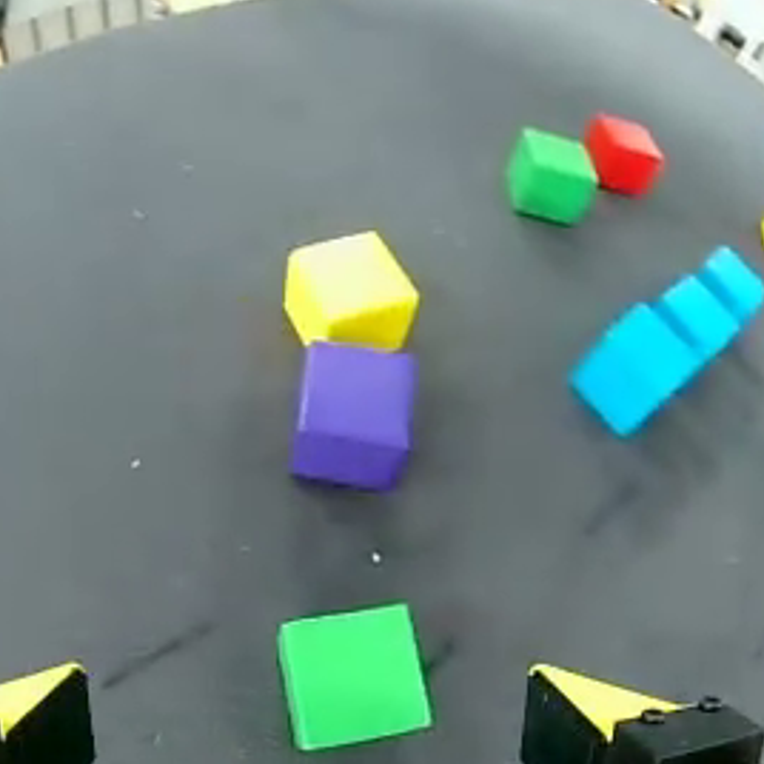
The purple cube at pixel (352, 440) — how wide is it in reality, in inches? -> About 1.1 inches.
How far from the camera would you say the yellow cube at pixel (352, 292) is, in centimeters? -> Maybe 17.4 centimeters.
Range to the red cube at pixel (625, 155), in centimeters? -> About 24.8 centimeters from the camera.
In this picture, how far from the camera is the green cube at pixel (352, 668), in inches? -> The depth is 5.1 inches.
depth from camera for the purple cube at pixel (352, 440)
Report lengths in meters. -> The purple cube at pixel (352, 440) sits about 0.155 meters away.
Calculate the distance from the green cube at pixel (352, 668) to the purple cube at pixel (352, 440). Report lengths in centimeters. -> Just about 5.8 centimeters.
